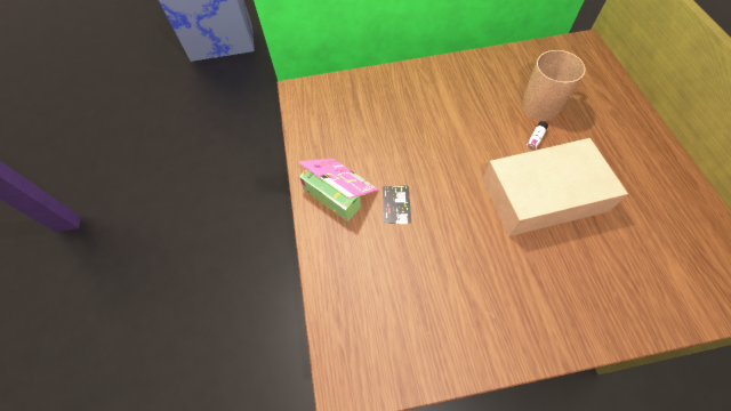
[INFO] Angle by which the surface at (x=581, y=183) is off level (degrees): 0
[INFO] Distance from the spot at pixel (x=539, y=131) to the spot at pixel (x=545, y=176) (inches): 6.1
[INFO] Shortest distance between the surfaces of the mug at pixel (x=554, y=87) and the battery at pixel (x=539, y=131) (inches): 0.6
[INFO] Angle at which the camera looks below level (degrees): 61
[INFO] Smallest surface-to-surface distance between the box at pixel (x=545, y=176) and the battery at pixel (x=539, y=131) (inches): 1.5
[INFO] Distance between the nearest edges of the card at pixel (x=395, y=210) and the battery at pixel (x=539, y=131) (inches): 10.7
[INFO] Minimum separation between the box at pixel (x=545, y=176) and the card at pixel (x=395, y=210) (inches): 6.0
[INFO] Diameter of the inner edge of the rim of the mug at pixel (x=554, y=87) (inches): 3.6
